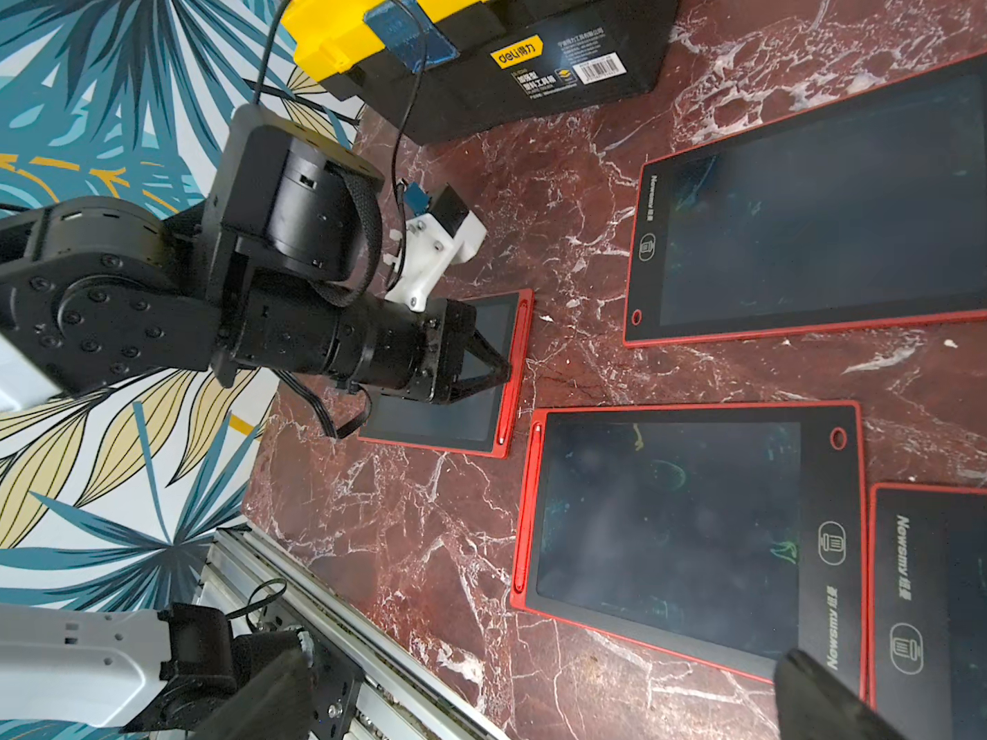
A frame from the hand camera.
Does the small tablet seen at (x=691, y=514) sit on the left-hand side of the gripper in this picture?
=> nope
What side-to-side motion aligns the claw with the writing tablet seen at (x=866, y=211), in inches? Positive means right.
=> +7.4
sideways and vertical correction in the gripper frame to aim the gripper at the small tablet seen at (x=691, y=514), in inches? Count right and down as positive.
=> [+3.7, +3.8]
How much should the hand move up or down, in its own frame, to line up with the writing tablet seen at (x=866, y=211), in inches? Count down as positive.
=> -2.5
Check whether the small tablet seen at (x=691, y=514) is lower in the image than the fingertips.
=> nope
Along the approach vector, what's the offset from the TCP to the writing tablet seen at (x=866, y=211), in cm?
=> 22.9
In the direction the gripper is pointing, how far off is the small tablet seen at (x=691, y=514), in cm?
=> 17.2
